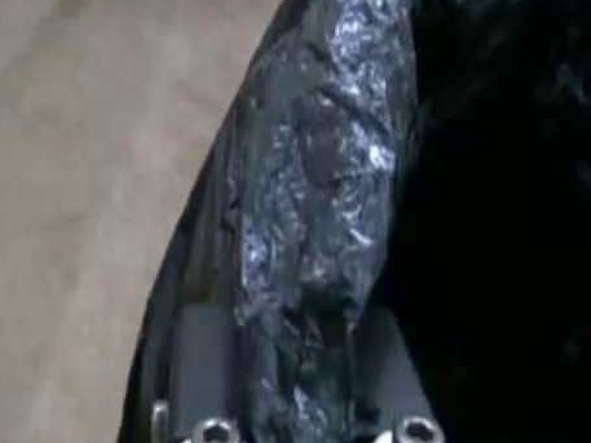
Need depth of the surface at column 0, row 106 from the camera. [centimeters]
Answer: 83.3
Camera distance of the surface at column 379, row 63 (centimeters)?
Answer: 12.0
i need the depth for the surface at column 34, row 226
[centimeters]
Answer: 71.3
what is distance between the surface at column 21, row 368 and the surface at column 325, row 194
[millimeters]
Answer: 560
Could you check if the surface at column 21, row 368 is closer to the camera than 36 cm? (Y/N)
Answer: N
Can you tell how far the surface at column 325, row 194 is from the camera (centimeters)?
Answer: 10.9
